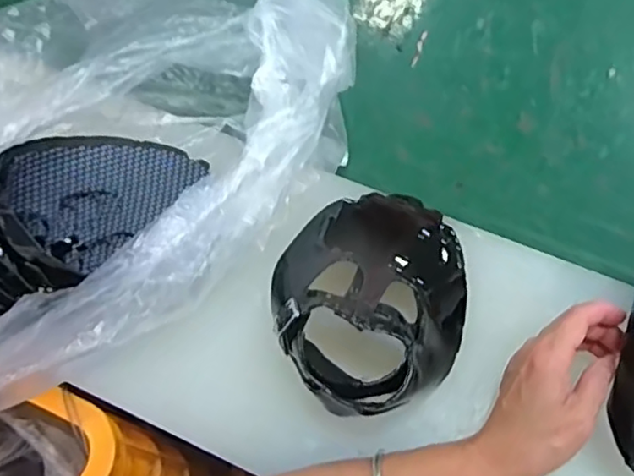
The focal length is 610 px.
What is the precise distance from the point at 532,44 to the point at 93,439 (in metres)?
0.544

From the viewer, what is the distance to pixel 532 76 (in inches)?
23.56

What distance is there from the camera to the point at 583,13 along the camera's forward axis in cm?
62.0

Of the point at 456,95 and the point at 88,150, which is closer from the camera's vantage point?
the point at 88,150

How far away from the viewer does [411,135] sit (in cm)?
60.1

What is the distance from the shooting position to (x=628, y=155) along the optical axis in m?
0.549

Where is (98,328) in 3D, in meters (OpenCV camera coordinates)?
(-0.140, 0.060, 0.409)

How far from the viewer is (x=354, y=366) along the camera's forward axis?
1.487 feet

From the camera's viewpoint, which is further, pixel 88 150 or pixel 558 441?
pixel 88 150

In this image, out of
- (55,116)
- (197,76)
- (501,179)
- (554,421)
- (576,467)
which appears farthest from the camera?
(197,76)

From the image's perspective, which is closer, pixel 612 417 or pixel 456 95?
pixel 612 417

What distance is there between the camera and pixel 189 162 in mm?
548

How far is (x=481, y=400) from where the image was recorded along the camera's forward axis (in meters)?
0.439

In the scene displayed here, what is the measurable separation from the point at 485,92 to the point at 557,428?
1.199 ft

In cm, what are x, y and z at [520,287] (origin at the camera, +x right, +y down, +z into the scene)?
(16.1, 3.9, 46.7)

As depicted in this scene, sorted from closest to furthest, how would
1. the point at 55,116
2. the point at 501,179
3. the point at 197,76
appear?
the point at 55,116 < the point at 501,179 < the point at 197,76

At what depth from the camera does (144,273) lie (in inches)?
16.02

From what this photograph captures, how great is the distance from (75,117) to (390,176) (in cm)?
28.3

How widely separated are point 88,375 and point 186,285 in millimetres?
103

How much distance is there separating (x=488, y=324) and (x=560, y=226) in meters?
0.136

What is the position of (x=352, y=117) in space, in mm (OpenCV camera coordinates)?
(36, -117, 609)

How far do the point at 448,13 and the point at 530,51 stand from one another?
3.90 inches

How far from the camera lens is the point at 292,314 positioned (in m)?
0.394
